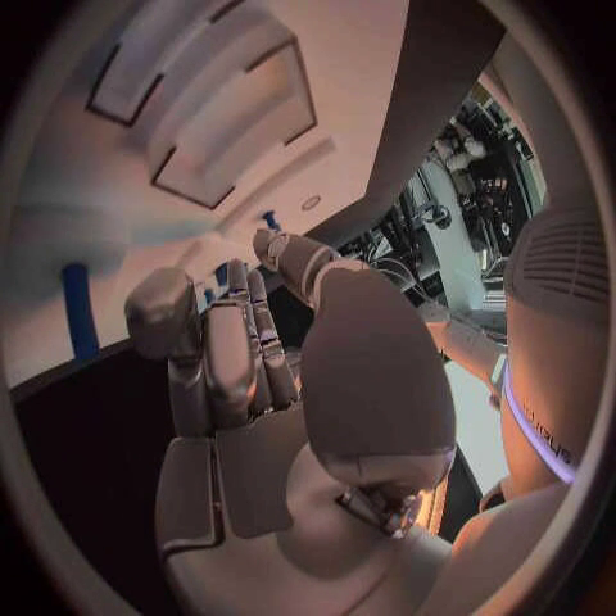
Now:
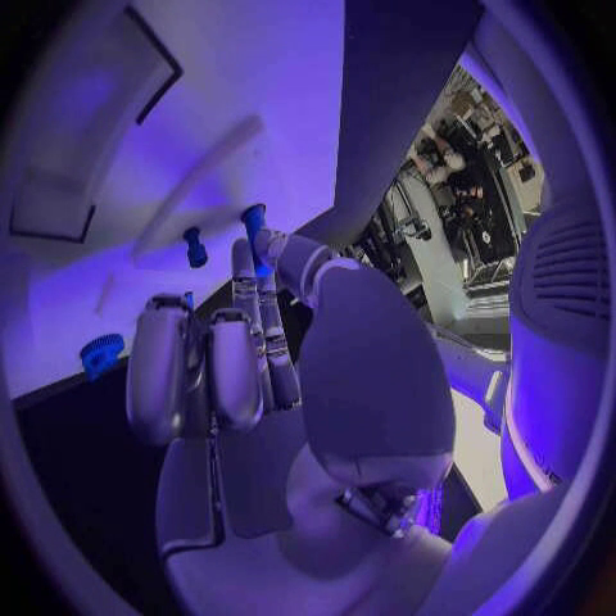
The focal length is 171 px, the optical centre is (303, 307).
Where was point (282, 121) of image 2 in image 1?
[344, 141]
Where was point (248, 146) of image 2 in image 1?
[321, 157]
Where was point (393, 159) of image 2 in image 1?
[416, 156]
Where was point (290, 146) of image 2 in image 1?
[345, 156]
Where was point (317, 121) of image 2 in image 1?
[365, 140]
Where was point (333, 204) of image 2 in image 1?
[364, 194]
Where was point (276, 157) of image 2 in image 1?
[335, 163]
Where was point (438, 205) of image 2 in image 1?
[458, 193]
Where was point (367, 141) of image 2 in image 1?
[396, 149]
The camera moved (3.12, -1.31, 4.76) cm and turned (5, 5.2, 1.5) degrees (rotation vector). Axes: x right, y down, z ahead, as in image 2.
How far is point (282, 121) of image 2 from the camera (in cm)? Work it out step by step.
Match in image 1: (344, 141)
Lens distortion: too large to triangulate
Depth ≈ 7.5 cm
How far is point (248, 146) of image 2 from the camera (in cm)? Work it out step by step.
Match in image 1: (321, 157)
Lens distortion: too large to triangulate
Depth ≈ 7.7 cm
